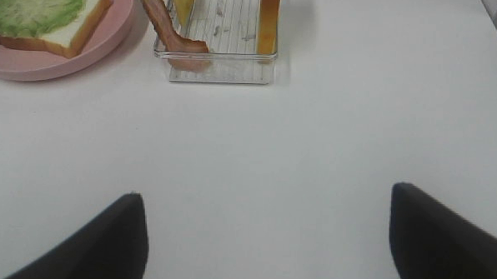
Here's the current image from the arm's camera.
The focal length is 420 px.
Along its own axes, the gripper should go toward the pink-brown bacon slice by 106 mm to the left and 17 mm up.
